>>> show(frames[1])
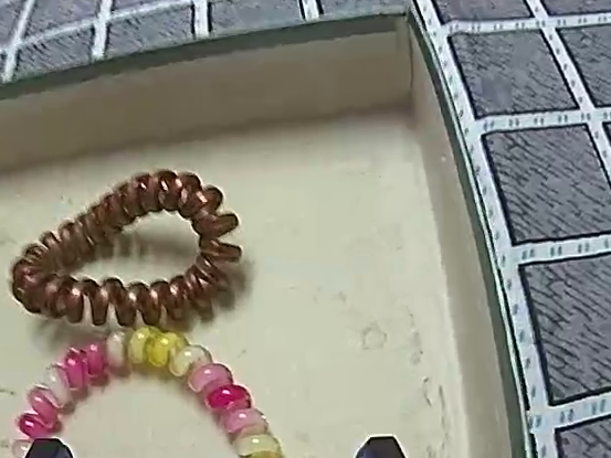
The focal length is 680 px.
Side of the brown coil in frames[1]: left.
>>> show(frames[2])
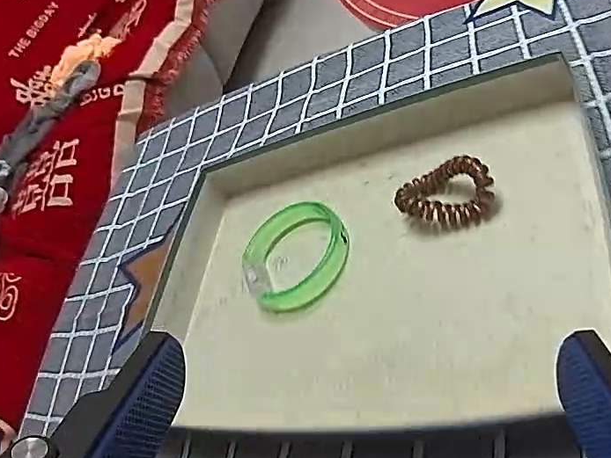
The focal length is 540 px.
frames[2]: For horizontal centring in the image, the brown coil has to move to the left.
